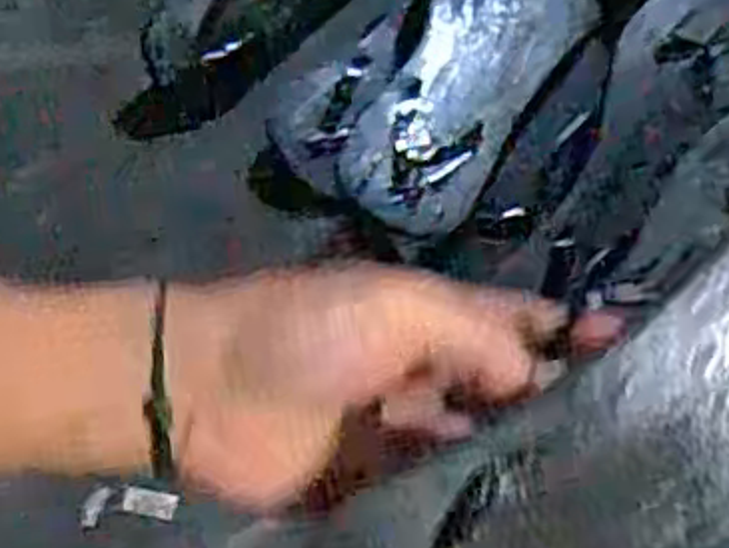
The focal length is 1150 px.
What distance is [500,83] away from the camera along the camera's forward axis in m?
0.572

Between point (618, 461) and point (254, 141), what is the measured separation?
0.307m

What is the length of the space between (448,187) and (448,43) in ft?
0.257

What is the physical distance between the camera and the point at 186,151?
603mm

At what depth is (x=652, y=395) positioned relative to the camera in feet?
1.135

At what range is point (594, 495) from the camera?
35.2 centimetres

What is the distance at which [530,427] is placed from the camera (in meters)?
0.350

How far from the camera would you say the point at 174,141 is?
0.611 m

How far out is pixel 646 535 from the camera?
0.355 m

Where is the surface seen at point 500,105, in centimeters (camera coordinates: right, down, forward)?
(6.5, -8.3, 56.6)

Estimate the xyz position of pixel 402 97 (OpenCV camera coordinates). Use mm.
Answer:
(17, -87, 561)

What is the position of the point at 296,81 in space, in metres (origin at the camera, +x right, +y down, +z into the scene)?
(-0.037, -0.104, 0.612)

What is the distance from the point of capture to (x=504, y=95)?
57.0cm

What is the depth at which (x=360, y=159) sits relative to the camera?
21.53 inches
